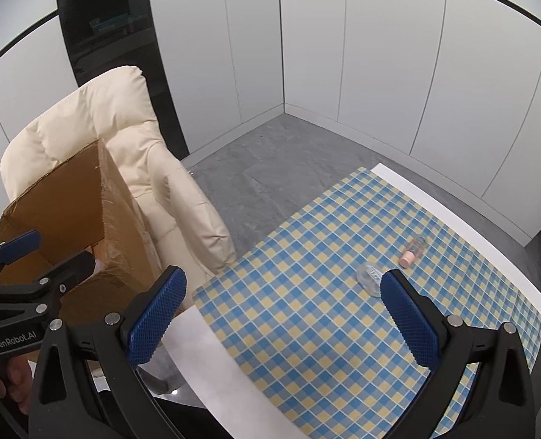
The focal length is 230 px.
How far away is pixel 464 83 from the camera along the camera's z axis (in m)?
0.576

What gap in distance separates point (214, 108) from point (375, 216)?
1.051 m

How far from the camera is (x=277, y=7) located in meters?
0.908

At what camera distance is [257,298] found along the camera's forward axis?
32.0 cm

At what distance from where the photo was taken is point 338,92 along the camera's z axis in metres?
1.110

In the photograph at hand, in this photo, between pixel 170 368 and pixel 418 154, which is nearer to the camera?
pixel 170 368

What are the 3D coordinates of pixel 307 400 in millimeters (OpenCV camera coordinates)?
(42, 231, 227)

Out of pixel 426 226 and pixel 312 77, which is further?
pixel 312 77

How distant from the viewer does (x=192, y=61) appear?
0.851 m

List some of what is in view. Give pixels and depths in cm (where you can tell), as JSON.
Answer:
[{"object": "checked cloth", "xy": [318, 342], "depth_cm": 27.4}, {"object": "clear jar", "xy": [369, 277]}, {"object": "small bottle", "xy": [413, 253], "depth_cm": 31.2}]

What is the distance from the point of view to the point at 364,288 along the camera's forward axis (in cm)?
31.0

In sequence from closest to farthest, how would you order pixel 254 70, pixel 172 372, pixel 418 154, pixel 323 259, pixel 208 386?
pixel 208 386 < pixel 323 259 < pixel 172 372 < pixel 418 154 < pixel 254 70

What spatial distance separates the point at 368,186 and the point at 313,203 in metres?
0.121

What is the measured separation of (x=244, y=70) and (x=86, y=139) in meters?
0.950

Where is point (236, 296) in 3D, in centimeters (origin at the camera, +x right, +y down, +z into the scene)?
(-4.9, 11.2, 32.1)

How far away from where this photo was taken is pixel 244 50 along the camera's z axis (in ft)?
3.262

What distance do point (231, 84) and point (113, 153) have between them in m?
0.840

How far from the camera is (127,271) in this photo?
0.651ft
